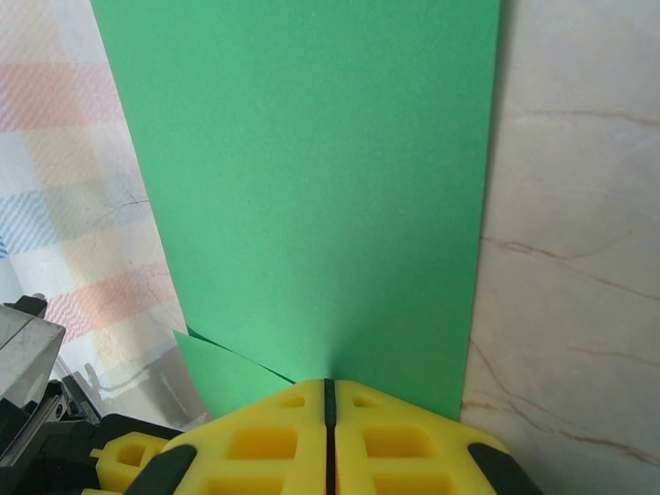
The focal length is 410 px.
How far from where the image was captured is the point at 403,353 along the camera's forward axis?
0.07 metres

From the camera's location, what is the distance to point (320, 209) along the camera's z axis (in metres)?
0.07

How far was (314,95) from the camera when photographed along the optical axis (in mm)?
65

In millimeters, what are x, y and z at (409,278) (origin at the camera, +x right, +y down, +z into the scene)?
(14, 5, 66)

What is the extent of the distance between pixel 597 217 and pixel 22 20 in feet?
0.73

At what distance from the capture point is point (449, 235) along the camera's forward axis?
0.06 meters

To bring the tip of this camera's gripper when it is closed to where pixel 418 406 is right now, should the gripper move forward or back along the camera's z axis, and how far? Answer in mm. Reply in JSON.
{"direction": "back", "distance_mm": 18}

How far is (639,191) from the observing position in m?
0.04

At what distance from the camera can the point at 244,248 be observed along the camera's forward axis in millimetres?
94

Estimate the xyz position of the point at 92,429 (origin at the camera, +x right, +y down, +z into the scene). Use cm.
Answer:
(-9.5, 7.3, 16.3)

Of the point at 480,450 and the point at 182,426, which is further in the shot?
the point at 182,426

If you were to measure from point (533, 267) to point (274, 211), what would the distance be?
0.05 meters

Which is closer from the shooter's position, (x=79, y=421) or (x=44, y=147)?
(x=79, y=421)

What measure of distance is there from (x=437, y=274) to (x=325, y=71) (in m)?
0.04

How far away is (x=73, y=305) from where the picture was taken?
315 millimetres

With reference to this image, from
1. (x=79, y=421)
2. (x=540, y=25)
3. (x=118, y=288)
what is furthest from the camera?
(x=118, y=288)

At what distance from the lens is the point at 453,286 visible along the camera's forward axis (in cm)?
6.1

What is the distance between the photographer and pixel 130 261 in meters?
0.17

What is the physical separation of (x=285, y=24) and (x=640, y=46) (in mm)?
47

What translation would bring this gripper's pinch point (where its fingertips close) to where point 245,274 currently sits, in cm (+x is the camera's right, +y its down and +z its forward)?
(-2.1, -2.9, 0.6)

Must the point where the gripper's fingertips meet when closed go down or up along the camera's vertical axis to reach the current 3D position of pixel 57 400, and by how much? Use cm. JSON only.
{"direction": "down", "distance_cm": 3.4}

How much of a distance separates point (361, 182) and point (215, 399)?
0.12 metres

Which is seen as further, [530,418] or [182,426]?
[182,426]

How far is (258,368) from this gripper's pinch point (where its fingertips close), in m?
0.03

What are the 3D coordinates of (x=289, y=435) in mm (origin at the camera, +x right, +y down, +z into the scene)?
(-6, 32, 69)

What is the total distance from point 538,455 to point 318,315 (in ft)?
0.15

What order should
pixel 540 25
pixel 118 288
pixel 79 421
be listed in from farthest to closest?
pixel 118 288 → pixel 79 421 → pixel 540 25
